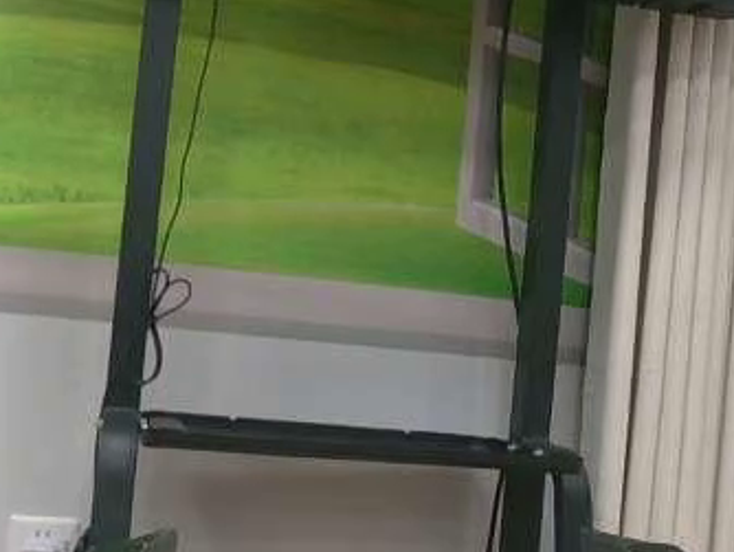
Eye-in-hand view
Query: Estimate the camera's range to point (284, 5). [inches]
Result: Approximately 46.9in.
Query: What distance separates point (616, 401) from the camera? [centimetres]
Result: Approximately 111.5cm.
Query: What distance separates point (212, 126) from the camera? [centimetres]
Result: Approximately 115.8cm.
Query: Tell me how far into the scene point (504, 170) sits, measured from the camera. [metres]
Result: Approximately 1.253m.
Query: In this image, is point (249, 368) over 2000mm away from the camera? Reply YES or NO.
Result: NO.
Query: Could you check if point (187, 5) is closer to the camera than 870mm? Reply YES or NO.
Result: NO.
